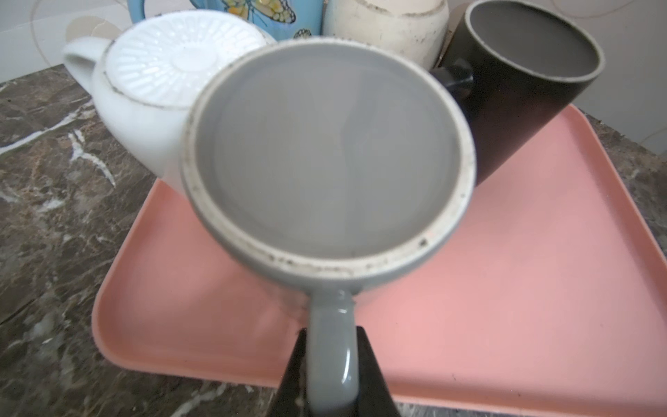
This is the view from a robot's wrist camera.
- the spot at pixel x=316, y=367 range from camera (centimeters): 5.6
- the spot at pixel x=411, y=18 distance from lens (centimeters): 13.5
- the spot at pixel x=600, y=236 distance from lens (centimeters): 19.2
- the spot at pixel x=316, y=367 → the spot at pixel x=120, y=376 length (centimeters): 14.1
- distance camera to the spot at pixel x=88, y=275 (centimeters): 14.8
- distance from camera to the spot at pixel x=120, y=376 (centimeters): 12.7
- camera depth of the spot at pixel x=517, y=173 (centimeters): 21.5
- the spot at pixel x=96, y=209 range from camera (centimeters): 16.7
